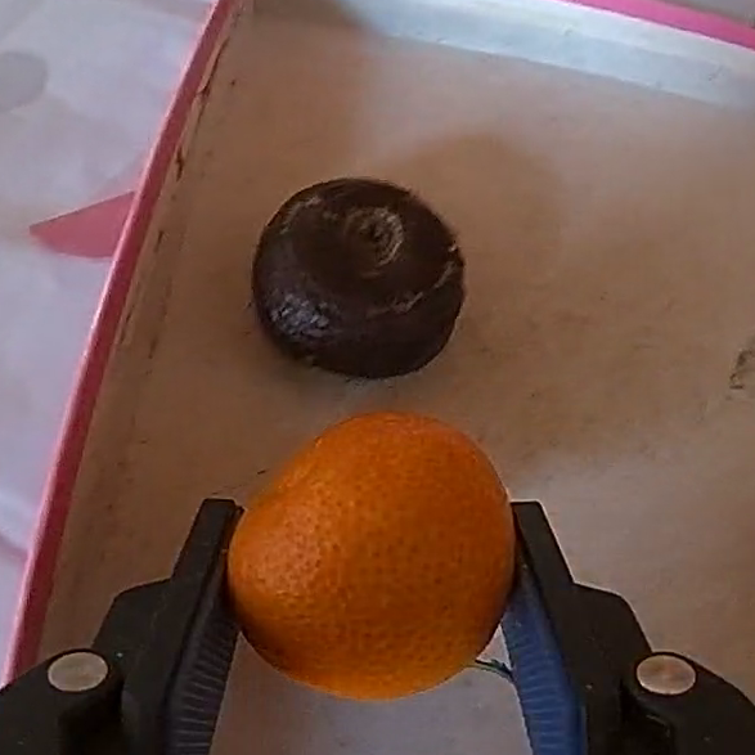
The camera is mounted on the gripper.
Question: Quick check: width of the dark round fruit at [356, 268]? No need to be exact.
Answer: 41 millimeters.

